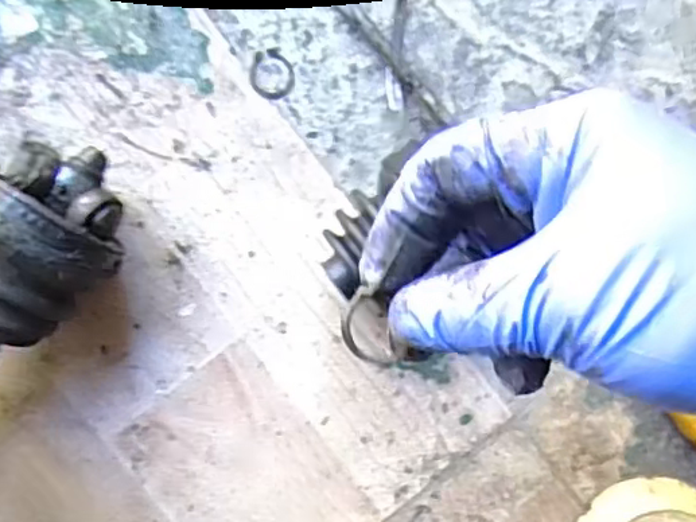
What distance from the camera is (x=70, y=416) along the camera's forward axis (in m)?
0.44

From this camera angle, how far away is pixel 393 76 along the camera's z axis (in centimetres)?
45.2

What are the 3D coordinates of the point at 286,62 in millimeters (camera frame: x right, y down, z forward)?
(-36, -116, 446)

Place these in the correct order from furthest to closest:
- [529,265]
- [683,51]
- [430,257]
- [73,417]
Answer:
[683,51] → [73,417] → [430,257] → [529,265]

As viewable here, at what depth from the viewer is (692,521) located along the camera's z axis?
1.445 ft

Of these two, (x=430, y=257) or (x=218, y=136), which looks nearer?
(x=430, y=257)

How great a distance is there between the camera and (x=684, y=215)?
19.4 centimetres

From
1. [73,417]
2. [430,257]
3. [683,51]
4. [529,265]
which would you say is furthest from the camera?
[683,51]

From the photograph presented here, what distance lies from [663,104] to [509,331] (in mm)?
332

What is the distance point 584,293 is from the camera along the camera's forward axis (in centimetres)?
19.9

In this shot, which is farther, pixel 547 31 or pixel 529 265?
pixel 547 31

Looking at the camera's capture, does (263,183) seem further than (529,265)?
Yes

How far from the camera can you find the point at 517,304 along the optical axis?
212 millimetres

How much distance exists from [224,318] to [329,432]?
93mm

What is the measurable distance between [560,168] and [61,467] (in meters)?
0.35

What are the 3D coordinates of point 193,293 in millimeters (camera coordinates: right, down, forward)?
(-90, 19, 443)

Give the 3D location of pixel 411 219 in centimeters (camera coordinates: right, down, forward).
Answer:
(2.0, -1.3, 24.1)

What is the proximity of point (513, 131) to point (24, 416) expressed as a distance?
0.34 metres

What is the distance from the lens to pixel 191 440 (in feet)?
1.47

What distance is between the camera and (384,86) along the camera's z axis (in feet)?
1.49

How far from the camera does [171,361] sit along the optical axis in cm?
44.3

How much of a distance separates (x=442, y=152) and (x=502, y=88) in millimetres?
251

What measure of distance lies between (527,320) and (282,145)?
0.870 feet
